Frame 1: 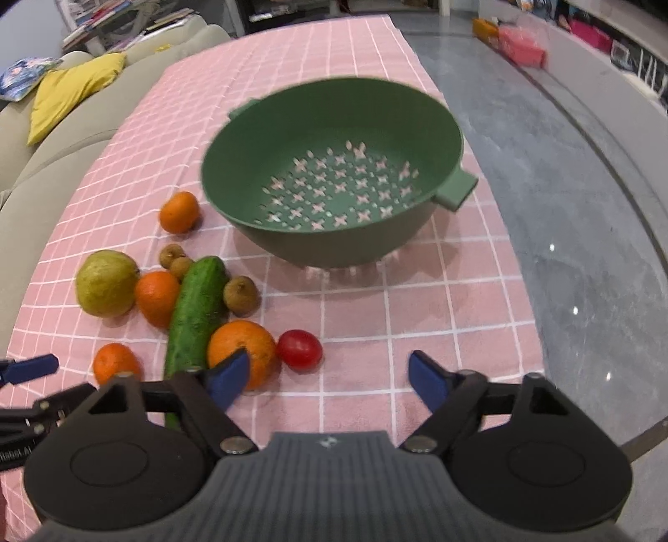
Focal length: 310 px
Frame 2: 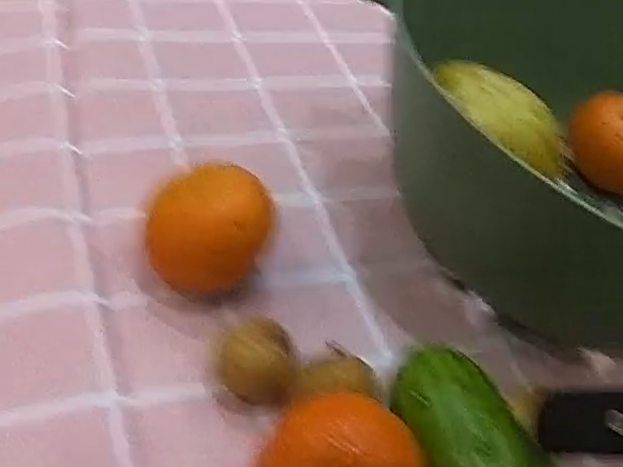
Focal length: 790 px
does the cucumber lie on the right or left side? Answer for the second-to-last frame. left
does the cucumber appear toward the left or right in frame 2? right
